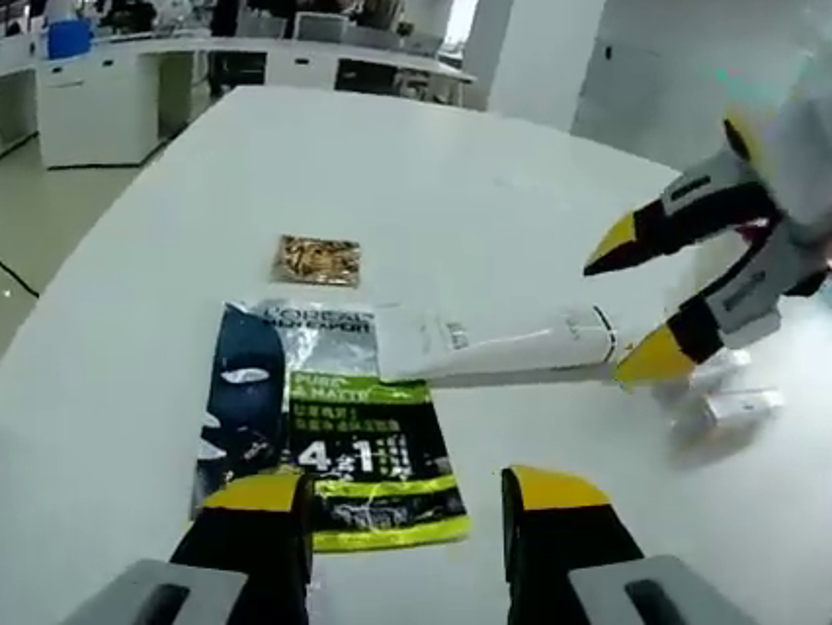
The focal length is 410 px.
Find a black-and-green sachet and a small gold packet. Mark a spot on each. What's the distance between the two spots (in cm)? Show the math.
Black-and-green sachet: pixel (334, 422), depth ~ 19.0 cm
Small gold packet: pixel (319, 258), depth ~ 30.7 cm
Difference in the image plane ~ 9.0 cm
Depth difference = 30.7 - 19.0 = 11.7 cm
Straight-line distance = sqrt(difference in the image plane**2 + depth difference**2) = sqrt(9.0**2 + 11.7**2) = 14.8 cm
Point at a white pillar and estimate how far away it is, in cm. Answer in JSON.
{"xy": [541, 2], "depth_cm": 197.9}
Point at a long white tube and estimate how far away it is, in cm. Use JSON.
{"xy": [500, 348], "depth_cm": 23.6}
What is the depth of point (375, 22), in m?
2.793
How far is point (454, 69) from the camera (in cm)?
238.9
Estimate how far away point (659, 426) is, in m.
0.220
